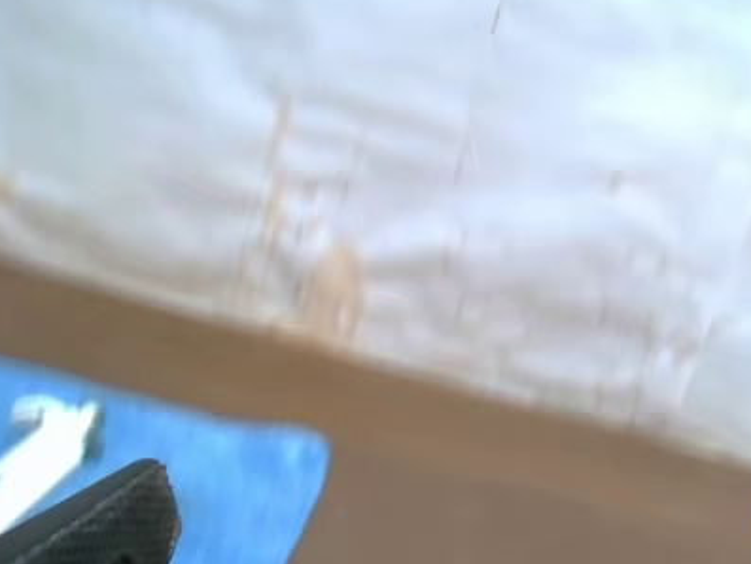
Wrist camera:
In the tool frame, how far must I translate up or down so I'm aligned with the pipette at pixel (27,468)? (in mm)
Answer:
Down by 191 mm.
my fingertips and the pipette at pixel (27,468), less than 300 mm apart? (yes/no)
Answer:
No.
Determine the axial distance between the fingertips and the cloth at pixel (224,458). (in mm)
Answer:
253 mm.
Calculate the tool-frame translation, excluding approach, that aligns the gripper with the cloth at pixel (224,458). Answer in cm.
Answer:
Left by 18.5 cm and down by 24.6 cm.
